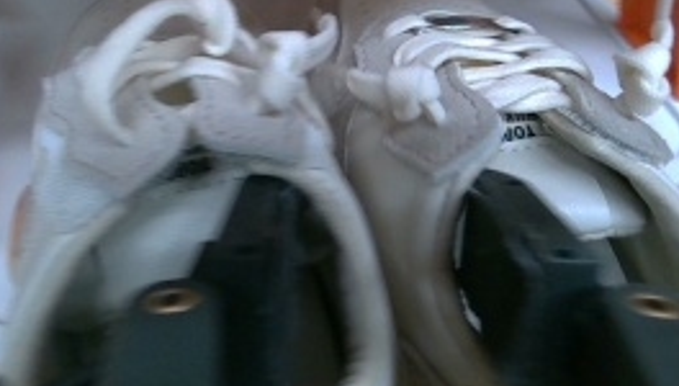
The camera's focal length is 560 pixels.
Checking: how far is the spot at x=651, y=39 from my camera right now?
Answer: Roughly 20.0 centimetres.
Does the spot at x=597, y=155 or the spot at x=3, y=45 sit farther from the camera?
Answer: The spot at x=3, y=45.
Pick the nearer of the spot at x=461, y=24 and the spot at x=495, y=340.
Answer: The spot at x=495, y=340.
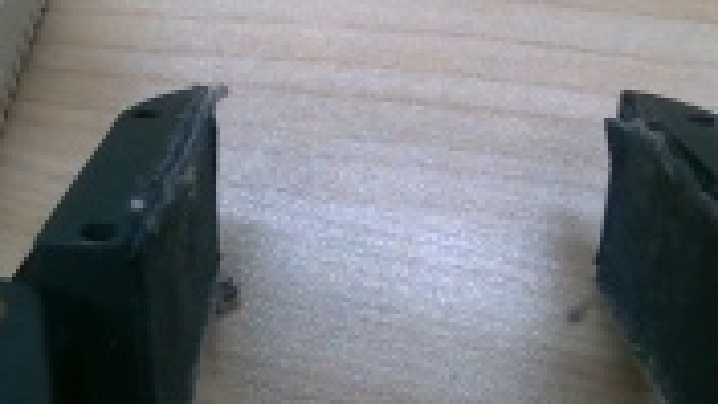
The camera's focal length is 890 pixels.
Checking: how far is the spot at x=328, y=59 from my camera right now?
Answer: Roughly 12.3 centimetres.
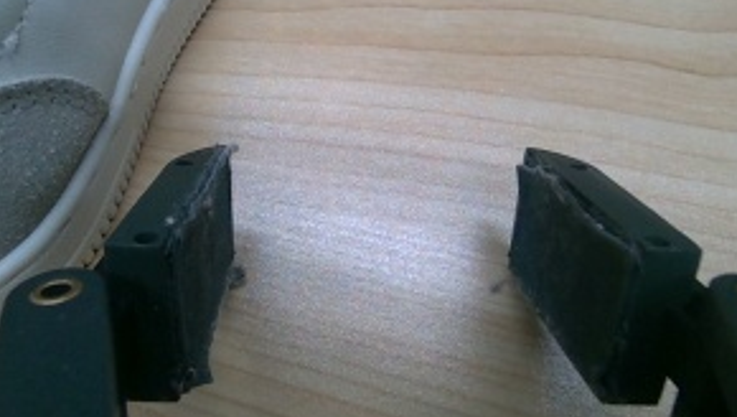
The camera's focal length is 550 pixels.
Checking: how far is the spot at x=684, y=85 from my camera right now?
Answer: Roughly 13.4 centimetres.
